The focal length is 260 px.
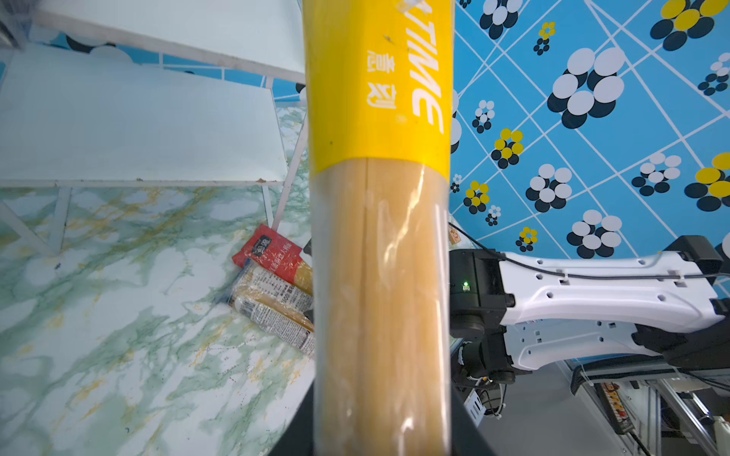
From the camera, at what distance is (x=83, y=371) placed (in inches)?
12.39

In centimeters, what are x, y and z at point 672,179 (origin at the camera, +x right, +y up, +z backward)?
(56.3, 5.5, -49.2)

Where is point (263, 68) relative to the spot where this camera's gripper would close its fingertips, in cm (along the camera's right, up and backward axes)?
(-11.0, 17.5, -14.4)

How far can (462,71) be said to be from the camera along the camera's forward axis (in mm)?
719

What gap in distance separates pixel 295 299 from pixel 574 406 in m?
0.746

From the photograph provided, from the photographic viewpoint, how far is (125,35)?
18.5cm

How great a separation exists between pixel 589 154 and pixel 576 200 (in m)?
0.102

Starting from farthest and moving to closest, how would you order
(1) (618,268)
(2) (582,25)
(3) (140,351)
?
(2) (582,25)
(3) (140,351)
(1) (618,268)

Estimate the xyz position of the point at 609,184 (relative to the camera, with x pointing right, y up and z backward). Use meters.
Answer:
(0.501, 0.053, -0.561)

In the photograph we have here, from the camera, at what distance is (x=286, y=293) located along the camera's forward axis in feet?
1.396

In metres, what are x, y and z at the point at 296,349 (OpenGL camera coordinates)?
(-0.144, -0.219, -0.432)

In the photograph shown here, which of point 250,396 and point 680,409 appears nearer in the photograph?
point 250,396

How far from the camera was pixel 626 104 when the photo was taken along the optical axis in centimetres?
50.8

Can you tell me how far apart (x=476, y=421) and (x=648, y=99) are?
673mm

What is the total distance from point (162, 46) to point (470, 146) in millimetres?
714

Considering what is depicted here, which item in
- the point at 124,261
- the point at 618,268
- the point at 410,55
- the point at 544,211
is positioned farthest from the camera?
the point at 544,211

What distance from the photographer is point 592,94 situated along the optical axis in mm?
539

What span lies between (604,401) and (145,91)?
1.181 meters

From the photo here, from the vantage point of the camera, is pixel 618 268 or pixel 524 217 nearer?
pixel 618 268

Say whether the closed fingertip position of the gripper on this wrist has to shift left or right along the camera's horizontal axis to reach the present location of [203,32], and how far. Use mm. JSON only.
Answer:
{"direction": "left", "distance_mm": 152}

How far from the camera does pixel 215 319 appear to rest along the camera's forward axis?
1.310 ft

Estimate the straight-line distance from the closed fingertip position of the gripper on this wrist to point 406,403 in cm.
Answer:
4.2

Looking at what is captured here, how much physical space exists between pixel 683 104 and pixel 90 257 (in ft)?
3.265

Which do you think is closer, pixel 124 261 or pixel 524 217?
pixel 124 261

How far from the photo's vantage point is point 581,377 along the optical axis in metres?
0.687

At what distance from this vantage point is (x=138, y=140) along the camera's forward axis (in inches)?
12.47

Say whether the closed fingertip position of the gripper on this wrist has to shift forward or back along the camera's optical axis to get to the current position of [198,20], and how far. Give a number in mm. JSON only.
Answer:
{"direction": "forward", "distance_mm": 128}
